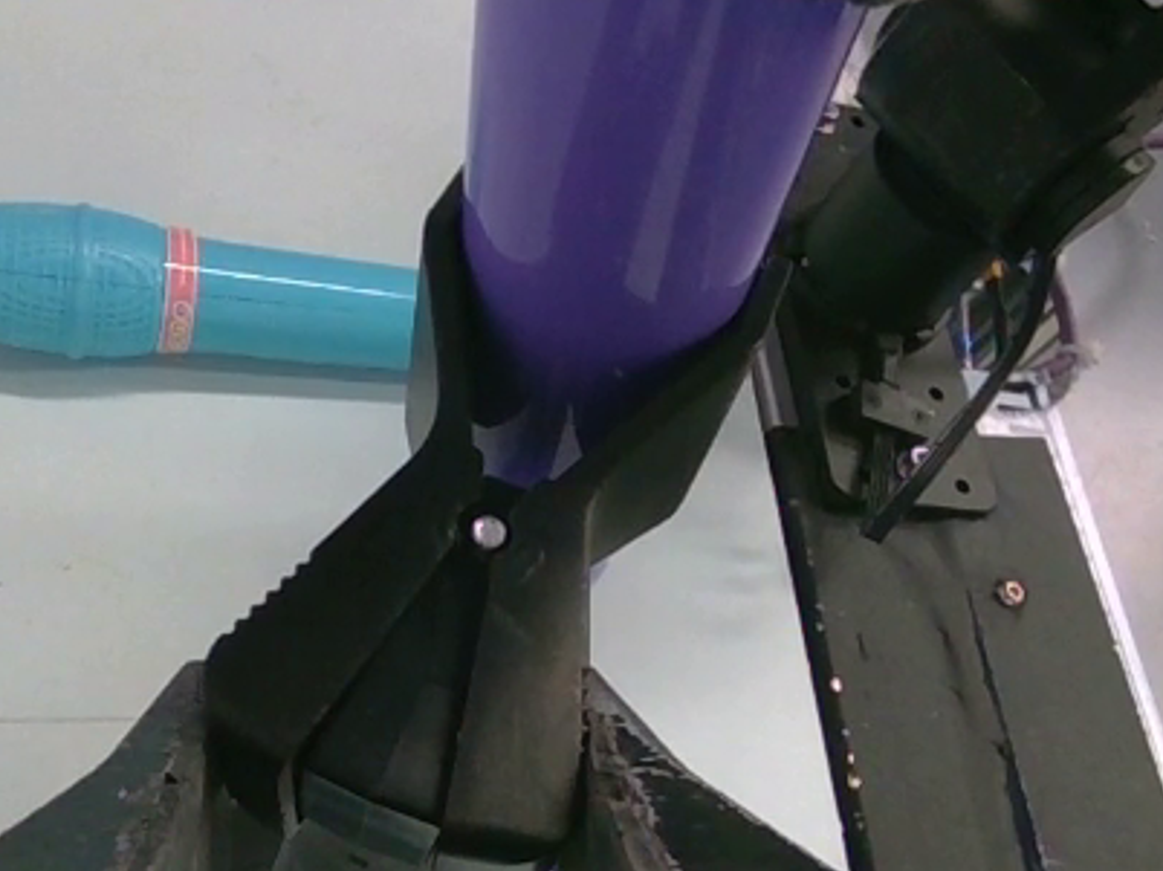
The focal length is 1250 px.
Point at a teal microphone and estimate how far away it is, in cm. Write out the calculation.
Position in the image: (76, 282)
Opposite edges: (175, 353), (184, 229)
Size in the image = sqrt((184 - 175)**2 + (353 - 229)**2) = 124 px
True size ~ 3.7 cm
Depth = focal length * true size / size in the image = 1250 * 3.7 / 124 = 37.3 cm
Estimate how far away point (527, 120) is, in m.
0.110
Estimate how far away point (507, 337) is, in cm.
13.2
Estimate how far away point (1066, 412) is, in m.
0.492
